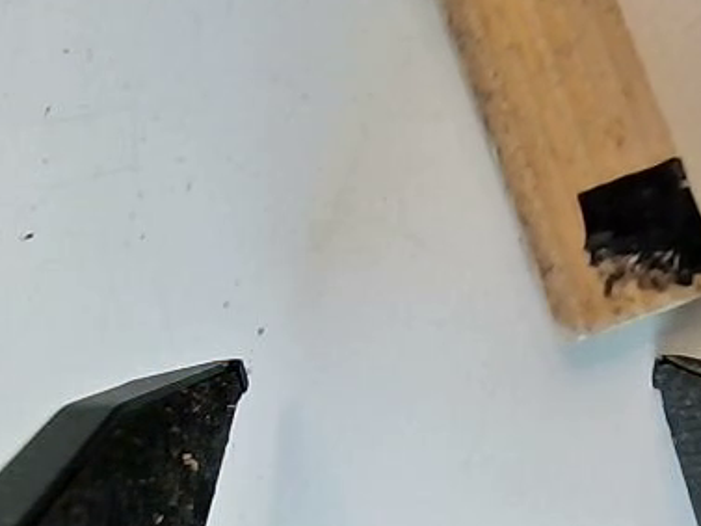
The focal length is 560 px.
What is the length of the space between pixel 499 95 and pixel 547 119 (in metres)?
0.011

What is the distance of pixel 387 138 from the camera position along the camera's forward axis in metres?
0.111

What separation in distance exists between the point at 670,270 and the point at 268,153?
0.077 m

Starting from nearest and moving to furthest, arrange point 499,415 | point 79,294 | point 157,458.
1. point 157,458
2. point 499,415
3. point 79,294

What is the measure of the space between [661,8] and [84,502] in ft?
0.389

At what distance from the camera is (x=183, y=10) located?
12.8cm

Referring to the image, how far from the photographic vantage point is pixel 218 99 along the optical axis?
123 mm

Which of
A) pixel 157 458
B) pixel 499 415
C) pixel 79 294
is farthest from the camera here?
pixel 79 294

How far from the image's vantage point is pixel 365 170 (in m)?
0.112

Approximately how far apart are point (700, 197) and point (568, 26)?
0.038m

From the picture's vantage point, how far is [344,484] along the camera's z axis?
104 mm

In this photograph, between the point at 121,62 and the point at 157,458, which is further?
the point at 121,62

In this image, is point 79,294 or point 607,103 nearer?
point 607,103

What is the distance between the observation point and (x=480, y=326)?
0.101m

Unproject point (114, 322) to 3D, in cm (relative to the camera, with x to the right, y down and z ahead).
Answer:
(-4.7, 1.3, 12.2)

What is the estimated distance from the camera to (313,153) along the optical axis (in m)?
0.115

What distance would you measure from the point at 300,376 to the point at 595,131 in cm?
6.9

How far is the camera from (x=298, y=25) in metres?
0.119

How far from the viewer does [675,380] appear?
0.087 metres

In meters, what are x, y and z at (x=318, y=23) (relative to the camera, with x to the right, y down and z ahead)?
(-0.005, -0.045, 0.118)

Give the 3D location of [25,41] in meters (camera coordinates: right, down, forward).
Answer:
(-0.067, -0.045, 0.137)

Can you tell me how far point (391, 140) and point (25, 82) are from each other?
8.0 centimetres

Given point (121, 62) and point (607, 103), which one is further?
point (121, 62)
